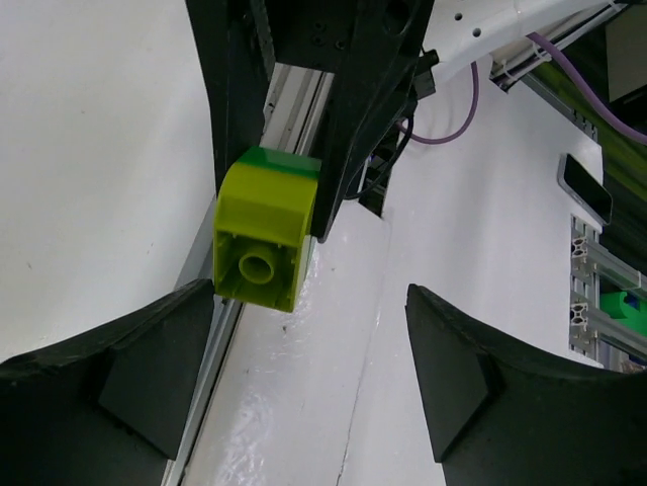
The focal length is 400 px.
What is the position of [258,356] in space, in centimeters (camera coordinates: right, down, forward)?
(-6.2, 10.5, 37.7)

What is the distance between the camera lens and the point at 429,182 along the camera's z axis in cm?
55.0

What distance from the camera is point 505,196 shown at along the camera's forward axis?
627mm

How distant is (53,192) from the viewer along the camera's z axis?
332 mm

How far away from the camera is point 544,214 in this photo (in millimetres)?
667

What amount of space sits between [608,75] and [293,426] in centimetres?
314.2

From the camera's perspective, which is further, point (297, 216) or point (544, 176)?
point (544, 176)

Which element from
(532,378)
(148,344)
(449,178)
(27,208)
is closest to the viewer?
(532,378)

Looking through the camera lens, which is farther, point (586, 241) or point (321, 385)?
point (586, 241)

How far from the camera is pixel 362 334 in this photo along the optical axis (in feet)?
1.445

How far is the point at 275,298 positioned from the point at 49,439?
0.306 ft

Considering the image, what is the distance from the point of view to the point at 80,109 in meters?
0.358

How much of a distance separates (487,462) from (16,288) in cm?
35.5

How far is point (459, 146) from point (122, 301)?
0.500 m

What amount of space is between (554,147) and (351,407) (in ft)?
2.043

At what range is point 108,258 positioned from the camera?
0.341 meters

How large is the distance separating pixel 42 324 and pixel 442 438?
0.324 meters

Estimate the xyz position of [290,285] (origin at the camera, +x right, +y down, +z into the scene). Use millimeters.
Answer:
(-12, 15, 152)

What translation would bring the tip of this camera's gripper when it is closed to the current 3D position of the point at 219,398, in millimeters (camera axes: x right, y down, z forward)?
(-86, 118, 202)

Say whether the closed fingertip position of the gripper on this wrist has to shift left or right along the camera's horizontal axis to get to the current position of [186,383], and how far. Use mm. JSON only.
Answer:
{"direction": "left", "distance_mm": 36}

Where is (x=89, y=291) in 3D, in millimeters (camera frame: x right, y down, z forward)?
(-195, 37, 328)

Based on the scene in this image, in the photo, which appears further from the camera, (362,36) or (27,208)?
(27,208)

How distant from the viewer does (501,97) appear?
688mm

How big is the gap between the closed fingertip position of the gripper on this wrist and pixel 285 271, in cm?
1.1

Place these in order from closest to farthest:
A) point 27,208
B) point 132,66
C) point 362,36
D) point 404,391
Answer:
point 362,36 < point 27,208 < point 132,66 < point 404,391

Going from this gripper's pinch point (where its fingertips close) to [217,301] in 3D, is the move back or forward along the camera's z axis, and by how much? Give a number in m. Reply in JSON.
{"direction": "forward", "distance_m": 0.232}

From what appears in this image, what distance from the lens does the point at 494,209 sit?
0.607m
